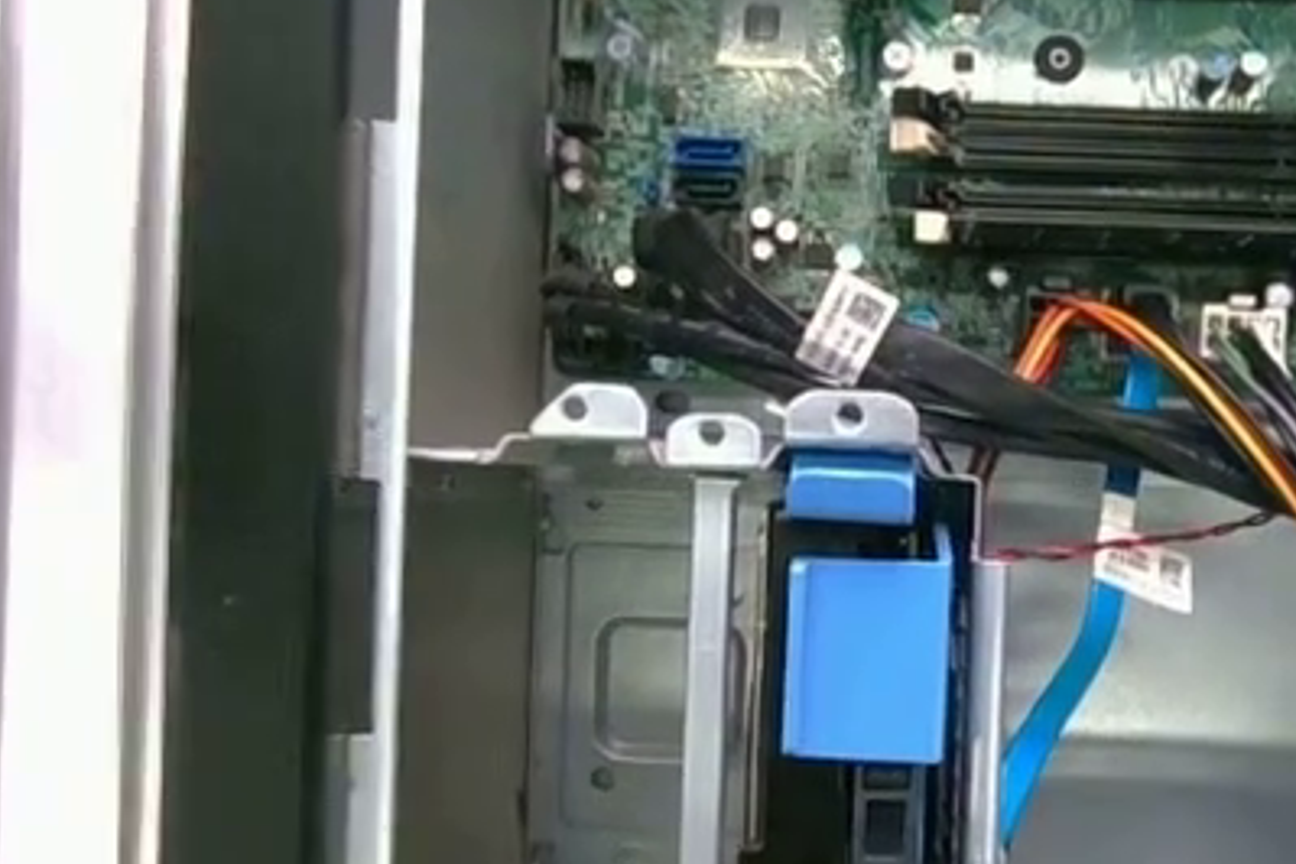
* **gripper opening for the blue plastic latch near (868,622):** 2.1 centimetres
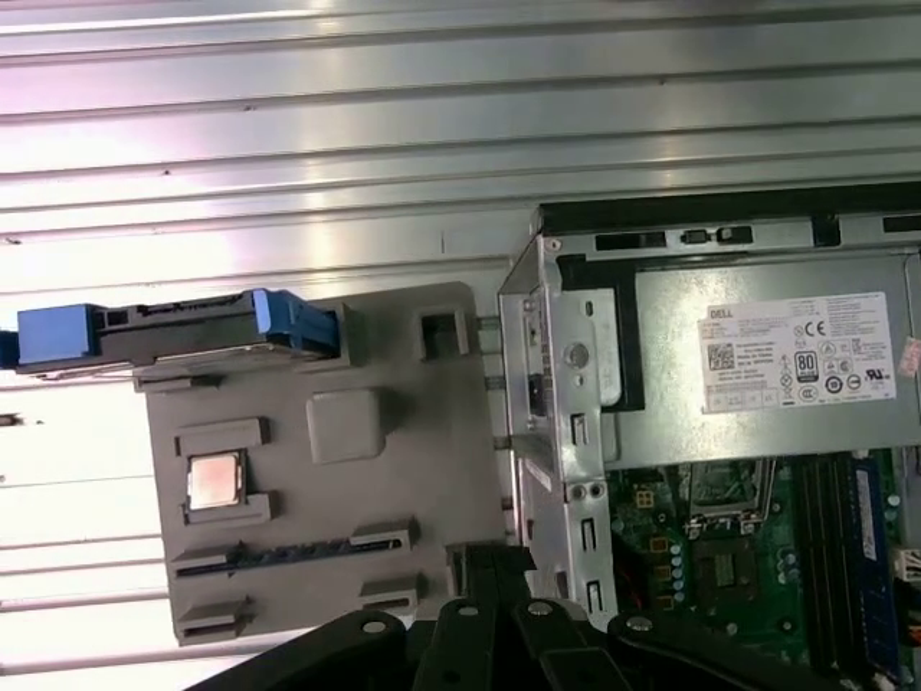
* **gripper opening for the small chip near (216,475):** 3.4 centimetres
